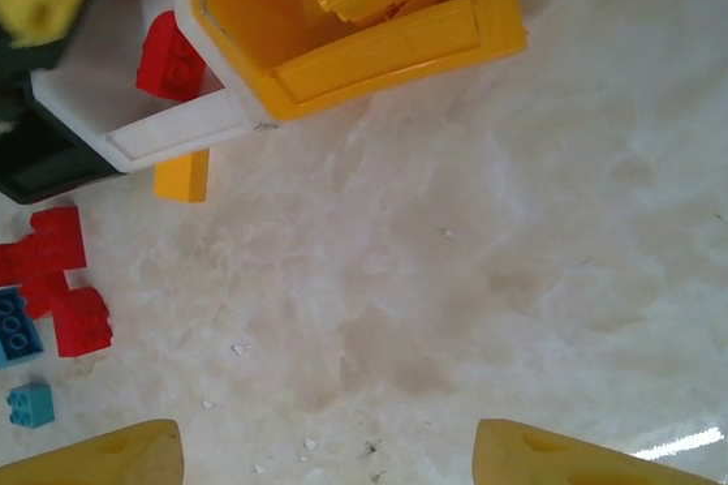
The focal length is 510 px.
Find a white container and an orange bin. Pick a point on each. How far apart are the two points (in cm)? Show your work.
White container: at (140, 131), depth ≈ 28.8 cm
Orange bin: at (305, 61), depth ≈ 22.7 cm
Difference in the image plane ≈ 9.7 cm
Depth difference = 28.8 - 22.7 = 6.1 cm
Distance = √(difference in the image plane² + depth difference²) = √(9.7² + 6.1²) = 11.5 cm
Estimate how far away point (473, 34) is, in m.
0.198
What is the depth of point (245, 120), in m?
0.258
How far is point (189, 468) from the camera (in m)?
0.360
